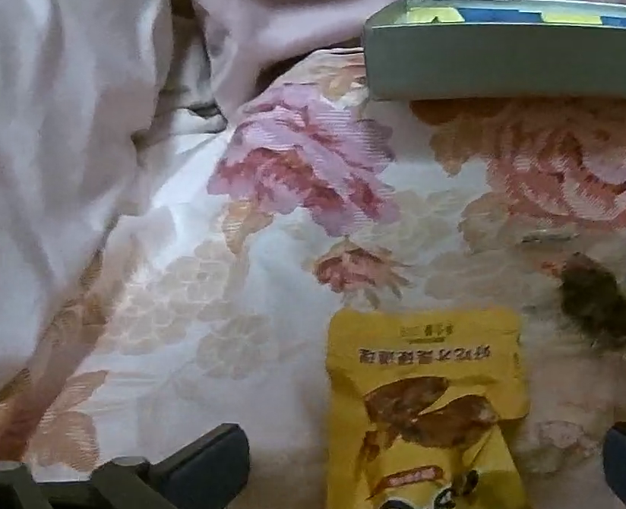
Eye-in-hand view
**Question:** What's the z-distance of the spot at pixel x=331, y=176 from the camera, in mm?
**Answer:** 304 mm

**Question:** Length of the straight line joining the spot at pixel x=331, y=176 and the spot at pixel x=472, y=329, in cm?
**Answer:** 15.1 cm

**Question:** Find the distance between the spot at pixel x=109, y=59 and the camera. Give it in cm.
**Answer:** 28.3 cm

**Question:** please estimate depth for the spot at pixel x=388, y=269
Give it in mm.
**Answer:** 264 mm

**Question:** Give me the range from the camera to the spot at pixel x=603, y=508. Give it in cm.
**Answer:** 13.8 cm

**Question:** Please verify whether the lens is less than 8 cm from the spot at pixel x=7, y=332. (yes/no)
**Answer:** No

